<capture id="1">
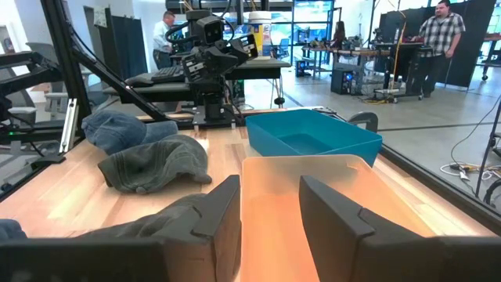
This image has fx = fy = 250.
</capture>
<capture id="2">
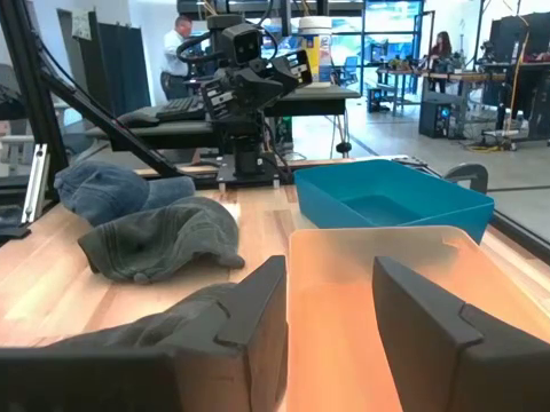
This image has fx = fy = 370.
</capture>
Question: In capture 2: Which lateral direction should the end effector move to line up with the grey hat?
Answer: Left.

